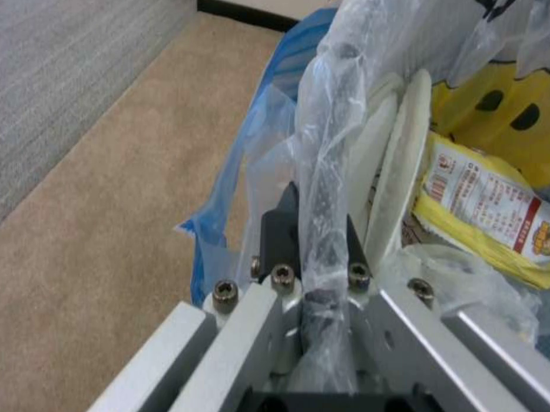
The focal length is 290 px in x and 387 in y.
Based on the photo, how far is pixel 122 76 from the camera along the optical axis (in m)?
0.879

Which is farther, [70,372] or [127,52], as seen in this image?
[127,52]

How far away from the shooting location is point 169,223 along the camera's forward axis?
1.932 feet

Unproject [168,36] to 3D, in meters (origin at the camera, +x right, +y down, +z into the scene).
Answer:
(-0.389, -0.468, 1.060)

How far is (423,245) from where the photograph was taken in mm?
173

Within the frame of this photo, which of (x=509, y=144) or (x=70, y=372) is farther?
(x=70, y=372)

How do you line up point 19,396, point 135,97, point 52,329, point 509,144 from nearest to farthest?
1. point 509,144
2. point 19,396
3. point 52,329
4. point 135,97

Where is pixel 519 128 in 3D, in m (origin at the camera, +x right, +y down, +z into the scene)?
(0.146, -0.035, 0.172)

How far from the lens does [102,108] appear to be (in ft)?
2.566

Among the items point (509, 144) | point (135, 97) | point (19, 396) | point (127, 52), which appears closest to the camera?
point (509, 144)

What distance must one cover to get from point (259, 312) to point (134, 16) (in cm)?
131.0

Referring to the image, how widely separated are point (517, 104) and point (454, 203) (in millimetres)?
53

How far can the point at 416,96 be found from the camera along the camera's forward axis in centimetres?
14.7

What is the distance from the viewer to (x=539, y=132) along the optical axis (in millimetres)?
167

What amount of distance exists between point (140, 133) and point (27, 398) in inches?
18.87

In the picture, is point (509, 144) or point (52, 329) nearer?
point (509, 144)

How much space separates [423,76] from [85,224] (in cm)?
62.1

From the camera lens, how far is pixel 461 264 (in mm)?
158

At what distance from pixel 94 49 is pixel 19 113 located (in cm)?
30.8

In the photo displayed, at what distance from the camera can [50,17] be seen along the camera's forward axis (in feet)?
3.435

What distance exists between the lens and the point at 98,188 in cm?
62.3

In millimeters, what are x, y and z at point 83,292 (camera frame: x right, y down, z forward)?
(-326, 111, 492)

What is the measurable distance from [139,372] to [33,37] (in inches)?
49.33
